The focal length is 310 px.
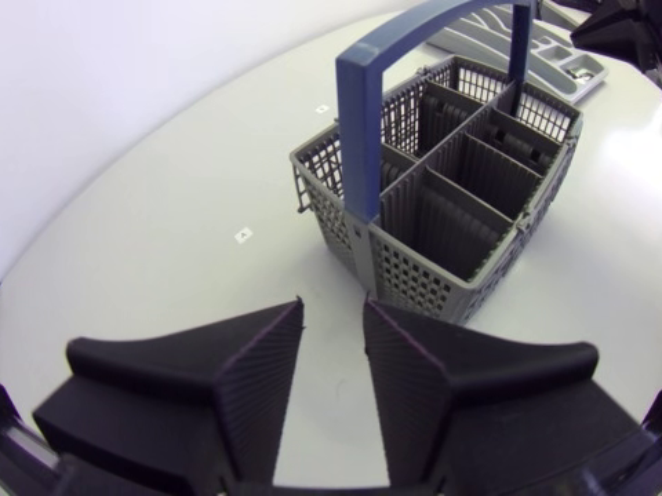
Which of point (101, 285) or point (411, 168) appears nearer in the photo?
point (411, 168)

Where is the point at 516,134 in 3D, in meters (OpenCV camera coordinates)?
(0.155, -0.092, 0.214)

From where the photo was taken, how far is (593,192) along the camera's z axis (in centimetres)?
27.9

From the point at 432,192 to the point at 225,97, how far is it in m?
0.48

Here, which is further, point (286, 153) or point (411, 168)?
point (286, 153)

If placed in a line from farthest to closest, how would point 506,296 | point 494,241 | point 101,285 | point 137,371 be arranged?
point 101,285, point 506,296, point 494,241, point 137,371

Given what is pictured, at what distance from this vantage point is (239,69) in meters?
0.57

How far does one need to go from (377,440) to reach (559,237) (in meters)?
0.26

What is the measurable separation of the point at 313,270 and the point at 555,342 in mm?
236

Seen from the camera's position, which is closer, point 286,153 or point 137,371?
point 137,371

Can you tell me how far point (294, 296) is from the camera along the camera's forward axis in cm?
28.5

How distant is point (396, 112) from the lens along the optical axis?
249mm

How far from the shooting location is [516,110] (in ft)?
0.79

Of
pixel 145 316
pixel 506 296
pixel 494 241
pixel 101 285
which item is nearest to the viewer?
pixel 494 241

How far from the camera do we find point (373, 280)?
227mm

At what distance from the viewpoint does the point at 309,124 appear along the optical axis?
0.42m

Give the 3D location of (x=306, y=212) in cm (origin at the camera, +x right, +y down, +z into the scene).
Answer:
(-2.6, -3.8, 33.5)

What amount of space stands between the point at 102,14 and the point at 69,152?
26.3 centimetres

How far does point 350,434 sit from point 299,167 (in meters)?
0.20

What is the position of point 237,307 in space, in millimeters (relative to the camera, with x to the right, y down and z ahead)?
(-89, 58, 288)

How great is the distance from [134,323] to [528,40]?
48.3 centimetres

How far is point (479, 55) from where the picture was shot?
429 mm

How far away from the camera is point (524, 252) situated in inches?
10.34
